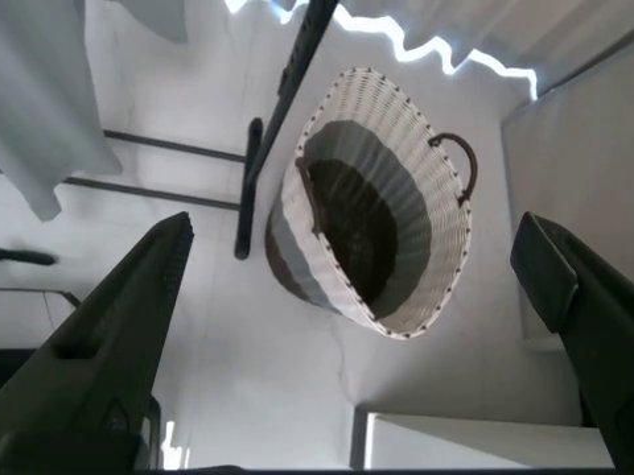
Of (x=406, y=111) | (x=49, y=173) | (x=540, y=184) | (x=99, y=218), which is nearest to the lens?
(x=49, y=173)

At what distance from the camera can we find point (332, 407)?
3.668ft

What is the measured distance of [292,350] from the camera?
1122 millimetres

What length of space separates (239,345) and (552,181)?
105.5 cm

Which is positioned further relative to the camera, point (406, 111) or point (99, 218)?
point (99, 218)

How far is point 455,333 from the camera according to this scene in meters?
1.270

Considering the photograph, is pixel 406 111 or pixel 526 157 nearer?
pixel 406 111

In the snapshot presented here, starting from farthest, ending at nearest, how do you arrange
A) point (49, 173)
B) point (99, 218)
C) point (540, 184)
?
point (540, 184), point (99, 218), point (49, 173)

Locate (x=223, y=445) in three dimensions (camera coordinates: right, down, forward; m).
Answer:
(-0.223, 0.501, 1.024)

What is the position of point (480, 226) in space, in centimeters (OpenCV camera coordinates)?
(53.5, -3.8, 138.4)

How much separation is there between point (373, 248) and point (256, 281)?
0.324 meters

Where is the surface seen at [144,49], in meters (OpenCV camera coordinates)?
(-0.486, -0.533, 1.201)

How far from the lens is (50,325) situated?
74.9cm

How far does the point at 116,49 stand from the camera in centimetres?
117.8

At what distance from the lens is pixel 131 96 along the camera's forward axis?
1.157 meters

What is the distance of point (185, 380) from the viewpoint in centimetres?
103.2

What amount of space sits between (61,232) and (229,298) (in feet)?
1.410

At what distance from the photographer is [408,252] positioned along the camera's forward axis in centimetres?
101.5

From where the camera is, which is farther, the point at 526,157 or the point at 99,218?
the point at 526,157

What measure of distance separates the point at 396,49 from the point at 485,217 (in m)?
0.651

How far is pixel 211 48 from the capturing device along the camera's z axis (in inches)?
49.56

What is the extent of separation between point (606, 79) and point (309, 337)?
111.8 cm

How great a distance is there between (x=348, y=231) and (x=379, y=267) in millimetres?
143
